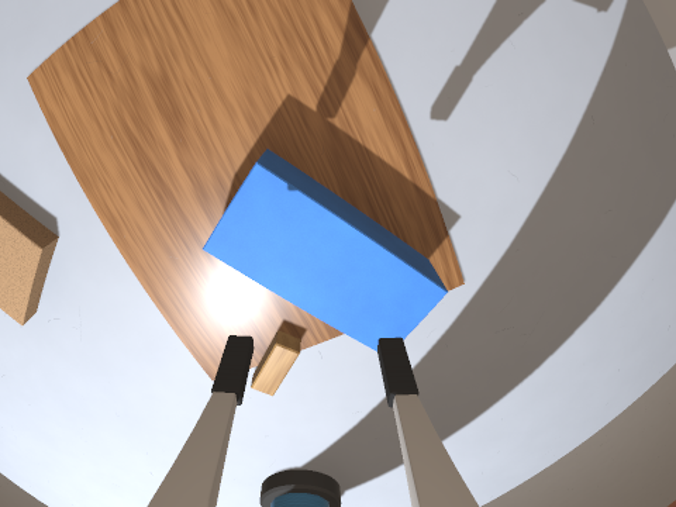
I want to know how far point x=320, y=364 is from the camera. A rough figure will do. approximately 31 centimetres
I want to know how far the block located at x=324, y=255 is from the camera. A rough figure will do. approximately 21 centimetres
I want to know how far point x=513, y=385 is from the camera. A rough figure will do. approximately 33 centimetres
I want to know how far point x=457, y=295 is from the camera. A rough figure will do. approximately 29 centimetres
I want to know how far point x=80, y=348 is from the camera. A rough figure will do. approximately 29 centimetres
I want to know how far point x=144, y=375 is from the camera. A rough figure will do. approximately 31 centimetres
